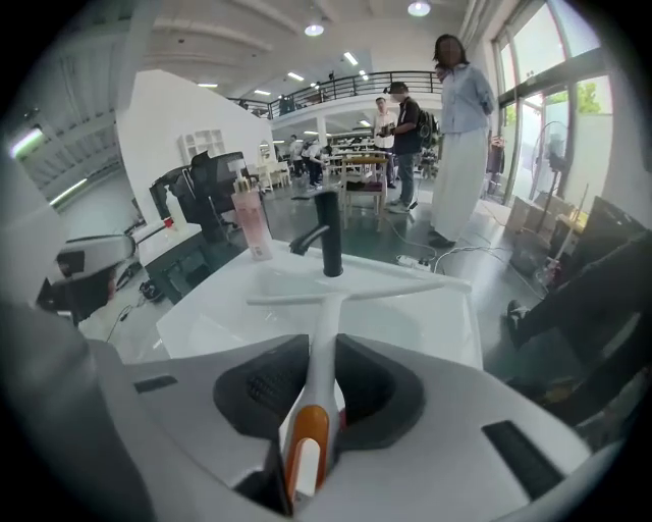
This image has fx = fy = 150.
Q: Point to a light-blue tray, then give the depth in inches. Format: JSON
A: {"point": null, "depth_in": null}
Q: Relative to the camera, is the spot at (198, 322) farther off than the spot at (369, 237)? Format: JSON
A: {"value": false}
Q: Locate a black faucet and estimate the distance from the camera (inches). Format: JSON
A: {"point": [329, 236], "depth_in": 12}
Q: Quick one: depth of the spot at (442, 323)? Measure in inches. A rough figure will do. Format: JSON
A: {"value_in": 8}
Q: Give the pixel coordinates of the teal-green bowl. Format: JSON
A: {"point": null}
